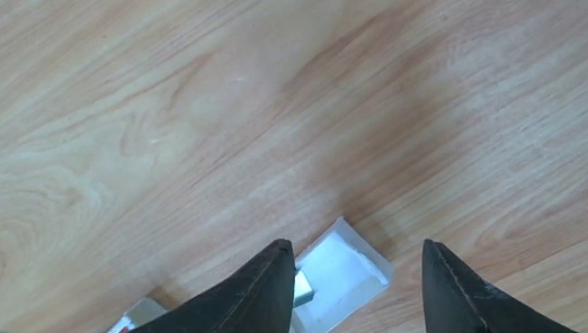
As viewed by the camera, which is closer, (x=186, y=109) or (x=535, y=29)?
(x=535, y=29)

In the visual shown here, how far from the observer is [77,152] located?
20.6cm

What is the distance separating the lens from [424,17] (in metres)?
0.166

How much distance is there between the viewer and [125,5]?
189 millimetres

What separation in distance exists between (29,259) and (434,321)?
18.2 cm

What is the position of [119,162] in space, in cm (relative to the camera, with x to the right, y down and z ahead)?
(-6.8, -0.1, 20.3)

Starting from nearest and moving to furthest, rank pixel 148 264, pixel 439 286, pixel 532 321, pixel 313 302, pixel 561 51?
pixel 532 321
pixel 439 286
pixel 561 51
pixel 313 302
pixel 148 264

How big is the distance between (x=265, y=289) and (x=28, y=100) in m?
0.148

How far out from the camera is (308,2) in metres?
0.174

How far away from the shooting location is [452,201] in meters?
0.176

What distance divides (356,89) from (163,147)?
7.9 centimetres

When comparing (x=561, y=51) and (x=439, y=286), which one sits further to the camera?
(x=561, y=51)

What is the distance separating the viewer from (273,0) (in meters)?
0.177

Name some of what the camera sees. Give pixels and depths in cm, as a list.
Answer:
- small open white tray [345,282]: 17.6 cm

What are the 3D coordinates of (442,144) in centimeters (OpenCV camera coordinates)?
(5.5, -0.8, 17.3)

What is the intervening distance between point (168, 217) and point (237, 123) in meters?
0.050

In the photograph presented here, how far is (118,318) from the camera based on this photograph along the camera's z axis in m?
0.219

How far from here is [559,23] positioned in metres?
0.156
